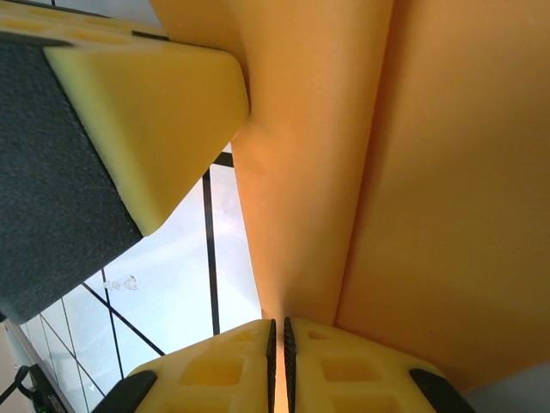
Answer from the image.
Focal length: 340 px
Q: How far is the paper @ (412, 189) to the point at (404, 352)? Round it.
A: The estimated distance from the point at (404, 352) to the paper @ (412, 189) is 0.04 m.
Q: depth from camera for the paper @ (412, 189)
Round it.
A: The distance from the camera to the paper @ (412, 189) is 0.06 m.
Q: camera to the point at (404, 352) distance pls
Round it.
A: The point at (404, 352) appears at a camera distance of 0.07 m.
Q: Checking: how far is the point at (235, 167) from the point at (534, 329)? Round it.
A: Going straight from the point at (235, 167) to the point at (534, 329) covers 0.07 m.
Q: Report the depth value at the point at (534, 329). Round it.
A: From the viewpoint of this photo, the point at (534, 329) is 0.06 m away.
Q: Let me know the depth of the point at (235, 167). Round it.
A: The picture puts the point at (235, 167) at a depth of 0.09 m.
